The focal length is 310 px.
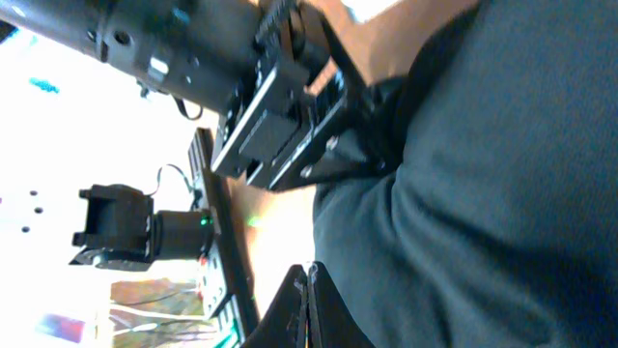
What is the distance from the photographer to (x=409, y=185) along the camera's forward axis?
16.8 cm

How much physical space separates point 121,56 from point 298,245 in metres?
0.209

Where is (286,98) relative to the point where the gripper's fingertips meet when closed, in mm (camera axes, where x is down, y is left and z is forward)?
(-63, 7, 24)

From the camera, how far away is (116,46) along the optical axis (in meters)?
0.120

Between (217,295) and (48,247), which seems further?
(217,295)

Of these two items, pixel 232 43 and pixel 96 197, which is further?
pixel 96 197

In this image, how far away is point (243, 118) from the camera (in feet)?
0.412

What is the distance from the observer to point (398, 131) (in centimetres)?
18.0

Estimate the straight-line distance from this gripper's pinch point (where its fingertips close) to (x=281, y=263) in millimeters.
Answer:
219

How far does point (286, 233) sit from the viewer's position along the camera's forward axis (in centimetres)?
30.6

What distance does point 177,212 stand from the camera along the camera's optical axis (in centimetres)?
38.8

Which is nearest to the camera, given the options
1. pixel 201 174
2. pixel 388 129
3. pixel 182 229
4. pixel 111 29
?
pixel 111 29

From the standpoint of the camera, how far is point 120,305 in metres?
1.312

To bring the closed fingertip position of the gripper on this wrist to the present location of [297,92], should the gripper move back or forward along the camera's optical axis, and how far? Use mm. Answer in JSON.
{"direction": "forward", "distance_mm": 23}

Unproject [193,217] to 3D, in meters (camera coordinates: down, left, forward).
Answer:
(0.056, 0.142, 0.394)

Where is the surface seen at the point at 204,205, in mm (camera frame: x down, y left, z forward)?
(45, 139, 426)

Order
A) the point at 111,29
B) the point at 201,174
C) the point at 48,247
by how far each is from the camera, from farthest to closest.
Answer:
the point at 201,174, the point at 48,247, the point at 111,29

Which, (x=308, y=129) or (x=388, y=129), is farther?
(x=388, y=129)

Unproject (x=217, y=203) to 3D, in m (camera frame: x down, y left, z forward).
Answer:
(0.042, 0.120, 0.425)

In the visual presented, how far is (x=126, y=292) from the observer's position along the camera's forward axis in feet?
4.472

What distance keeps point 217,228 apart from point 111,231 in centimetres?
11.5

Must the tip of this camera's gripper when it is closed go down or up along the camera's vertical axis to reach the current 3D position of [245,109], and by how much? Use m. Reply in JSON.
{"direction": "up", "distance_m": 0.061}

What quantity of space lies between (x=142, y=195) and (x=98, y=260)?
3.31 inches

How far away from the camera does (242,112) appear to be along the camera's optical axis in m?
0.131

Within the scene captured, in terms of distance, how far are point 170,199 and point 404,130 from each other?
387 millimetres

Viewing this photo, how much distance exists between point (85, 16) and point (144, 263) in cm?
30.1
